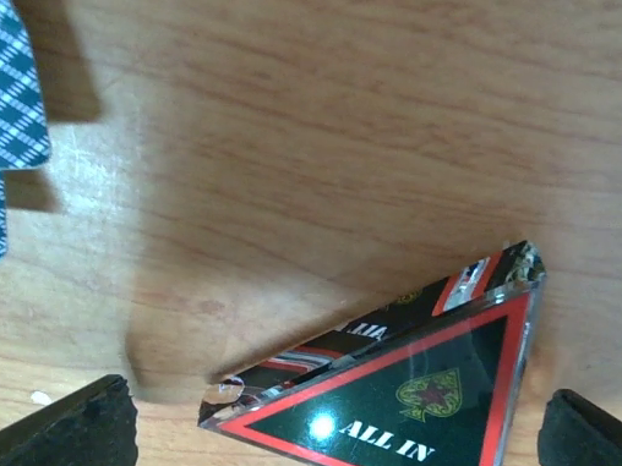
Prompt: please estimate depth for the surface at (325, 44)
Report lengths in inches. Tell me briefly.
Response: Looks like 2.5 inches.

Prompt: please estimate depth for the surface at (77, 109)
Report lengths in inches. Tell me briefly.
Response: Looks like 2.8 inches.

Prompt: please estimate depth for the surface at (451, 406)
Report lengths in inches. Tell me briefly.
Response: Looks like 3.3 inches.

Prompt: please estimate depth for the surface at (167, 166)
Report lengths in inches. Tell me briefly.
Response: Looks like 3.0 inches.

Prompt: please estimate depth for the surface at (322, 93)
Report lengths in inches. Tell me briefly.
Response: Looks like 2.7 inches.

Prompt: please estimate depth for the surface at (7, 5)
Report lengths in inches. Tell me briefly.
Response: Looks like 2.4 inches.

